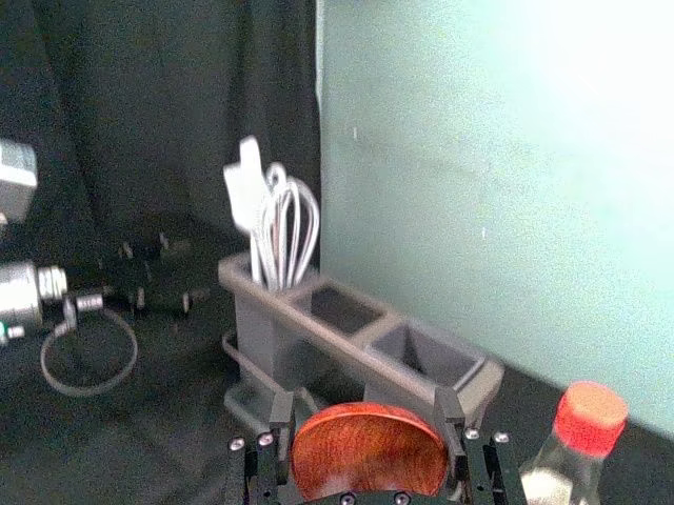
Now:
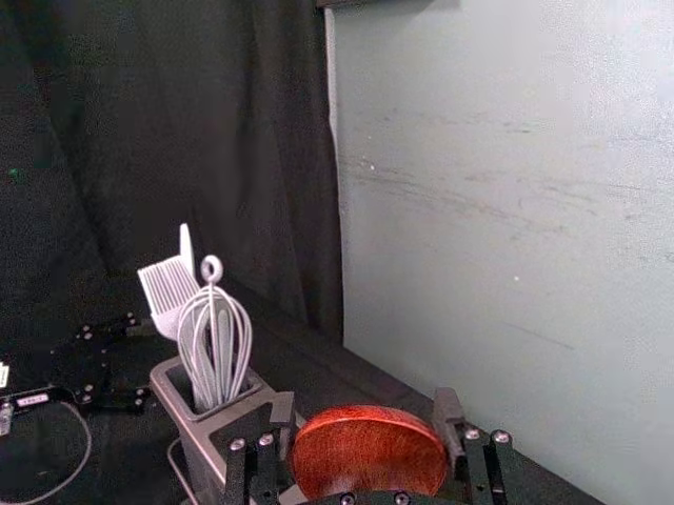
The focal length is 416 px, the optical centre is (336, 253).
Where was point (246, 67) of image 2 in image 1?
[240, 27]
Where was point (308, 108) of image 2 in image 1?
[296, 72]
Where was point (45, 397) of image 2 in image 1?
[100, 300]
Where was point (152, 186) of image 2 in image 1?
[144, 138]
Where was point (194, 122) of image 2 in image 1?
[188, 77]
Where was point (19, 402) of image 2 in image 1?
[78, 304]
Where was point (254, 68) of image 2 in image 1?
[247, 29]
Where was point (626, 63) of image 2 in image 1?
[582, 44]
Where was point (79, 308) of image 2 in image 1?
[72, 254]
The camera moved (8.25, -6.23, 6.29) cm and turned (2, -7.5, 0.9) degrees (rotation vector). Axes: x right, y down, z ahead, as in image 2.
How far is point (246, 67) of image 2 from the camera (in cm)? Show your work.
Match in image 1: (240, 27)
Lens distortion: small
Corrected for the turn = (240, 27) rotated by (-2, 7.5, -0.9) degrees = (294, 51)
Parallax in x = 294 - 246 = 48 px
Pixels from centre = 294 - 336 = -42 px
Depth = (focal length * move right - pixels from centre * move ahead) / parallax = (416 * 8.25 - (-42) * 6.29) / 48 = (3432 - (-264.18)) / 48 = 3696.18 / 48 = 77.0 cm
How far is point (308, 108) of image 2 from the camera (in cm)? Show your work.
Match in image 1: (296, 72)
Lens distortion: small
Corrected for the turn = (296, 72) rotated by (-2, 7.5, -0.9) degrees = (348, 90)
Parallax in x = 348 - 308 = 40 px
Pixels from centre = 348 - 336 = 12 px
Depth = (focal length * move right - pixels from centre * move ahead) / parallax = (416 * 8.25 - 12 * 6.29) / 40 = (3432 - 75.48) / 40 = 3356.52 / 40 = 83.9 cm
